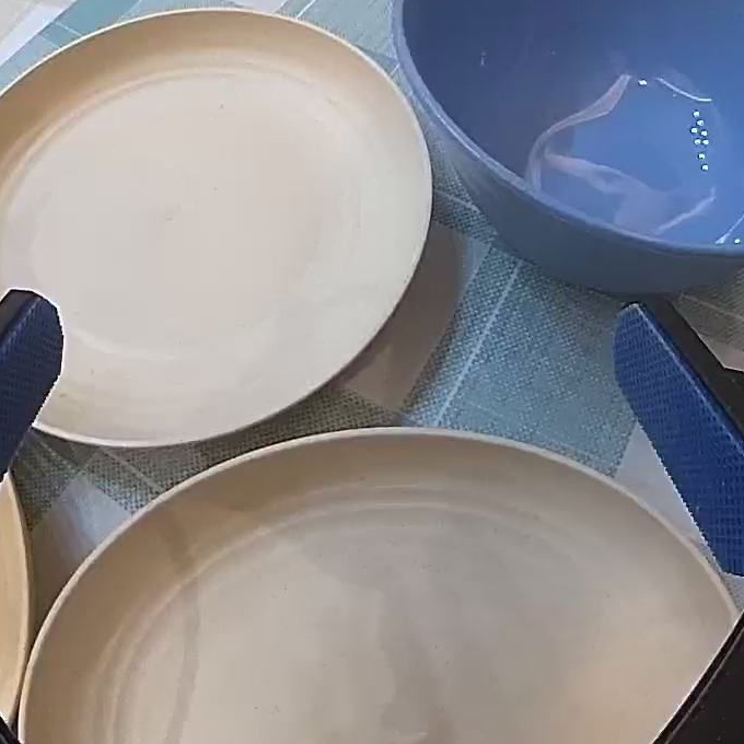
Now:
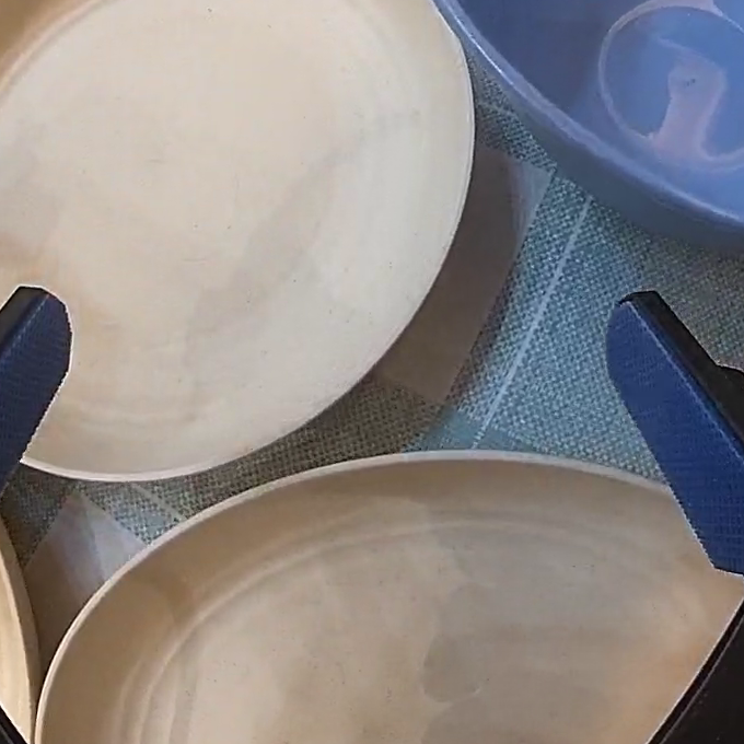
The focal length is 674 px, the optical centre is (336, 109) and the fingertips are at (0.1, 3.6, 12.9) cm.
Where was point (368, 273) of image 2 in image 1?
[341, 306]
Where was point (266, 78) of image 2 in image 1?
[266, 160]
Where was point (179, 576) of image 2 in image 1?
[182, 525]
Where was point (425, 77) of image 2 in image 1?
[395, 168]
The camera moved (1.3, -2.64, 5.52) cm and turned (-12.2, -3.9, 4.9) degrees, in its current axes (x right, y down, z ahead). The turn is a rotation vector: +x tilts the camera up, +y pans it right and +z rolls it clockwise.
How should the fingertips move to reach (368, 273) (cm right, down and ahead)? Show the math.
Same point in image 1: (341, 306)
Lens distortion: small
Corrected for the turn = (341, 306) rotated by (12.2, 3.9, -4.9) degrees = (396, 155)
Shift in y = 155 - 273 = -118 px
Pixels from centre = 155 - 109 = 46 px
Depth = (focal length * move down - pixels from centre * move ahead) / shift = (674 * (-2.64) - 46 * 5.52) / (-118) = (-1779.36 - 253.92) / (-118) = -2033.28 / (-118) = 17.2 cm
Right of the camera = (x - centre x) * depth / focal length = (368 - 336) * 17.2 / 674 = 0.8 cm
Down from the camera = (y - centre y) * depth / focal length = (273 - 109) * 17.2 / 674 = 4.2 cm
Offset = (right, down, depth) - fingertips = (0.8, 4.2, 17.2) - (0.1, 3.6, 12.9) = (0.7, 0.6, 4.3) cm
Between the fingers? no
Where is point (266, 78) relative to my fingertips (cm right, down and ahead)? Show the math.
Same point in image 1: (266, 160)
Lens distortion: small
Corrected for the turn = (266, 160) rotated by (12.2, 3.9, -4.9) degrees = (310, 20)
Shift in y = 20 - 78 = -58 px
Pixels from centre = 20 - 109 = -89 px
Depth = (focal length * move down - pixels from centre * move ahead) / shift = (674 * (-2.64) - (-89) * 5.52) / (-58) = (-1779.36 - (-491.28)) / (-58) = -1288.08 / (-58) = 22.2 cm
Right of the camera = (x - centre x) * depth / focal length = (266 - 336) * 22.2 / 674 = -2.3 cm
Down from the camera = (y - centre y) * depth / focal length = (78 - 109) * 22.2 / 674 = -1.0 cm
Offset = (right, down, depth) - fingertips = (-2.3, -1.0, 22.2) - (0.1, 3.6, 12.9) = (-2.4, -4.6, 9.3) cm
Between the fingers? no
